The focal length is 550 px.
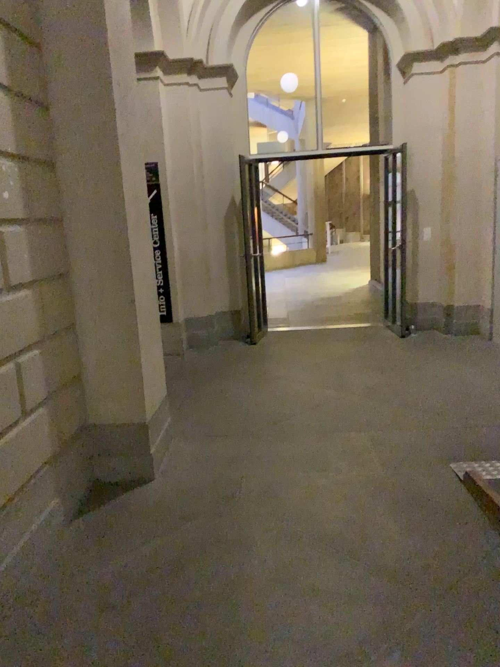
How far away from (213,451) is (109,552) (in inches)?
46.1

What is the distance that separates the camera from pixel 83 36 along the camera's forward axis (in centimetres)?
279

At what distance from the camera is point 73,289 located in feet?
9.77

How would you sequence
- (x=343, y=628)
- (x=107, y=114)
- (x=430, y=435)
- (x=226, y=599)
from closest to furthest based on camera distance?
1. (x=343, y=628)
2. (x=226, y=599)
3. (x=107, y=114)
4. (x=430, y=435)

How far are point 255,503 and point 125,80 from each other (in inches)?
95.4

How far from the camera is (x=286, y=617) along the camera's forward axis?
2018 mm

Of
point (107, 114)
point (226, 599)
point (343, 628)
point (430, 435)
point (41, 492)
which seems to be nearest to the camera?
point (343, 628)

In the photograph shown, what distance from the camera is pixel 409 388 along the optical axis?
448 cm

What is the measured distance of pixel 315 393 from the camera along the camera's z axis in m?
4.55

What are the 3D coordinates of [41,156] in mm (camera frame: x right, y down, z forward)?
(-980, -803, 2613)

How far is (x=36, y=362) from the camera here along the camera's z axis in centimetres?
252

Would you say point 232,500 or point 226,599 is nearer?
point 226,599

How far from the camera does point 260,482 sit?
121 inches

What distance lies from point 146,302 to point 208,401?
4.98ft

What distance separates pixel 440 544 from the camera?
94.1 inches

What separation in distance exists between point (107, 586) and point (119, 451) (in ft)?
3.36

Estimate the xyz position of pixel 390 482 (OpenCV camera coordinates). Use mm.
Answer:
(762, 838, 2973)

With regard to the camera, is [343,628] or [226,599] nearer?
[343,628]

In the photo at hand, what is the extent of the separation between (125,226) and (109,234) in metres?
0.10

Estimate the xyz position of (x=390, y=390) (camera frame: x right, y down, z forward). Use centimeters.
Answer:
(114, 52, 446)

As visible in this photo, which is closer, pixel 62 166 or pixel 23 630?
pixel 23 630

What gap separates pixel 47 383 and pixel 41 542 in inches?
28.8

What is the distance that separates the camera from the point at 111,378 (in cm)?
314
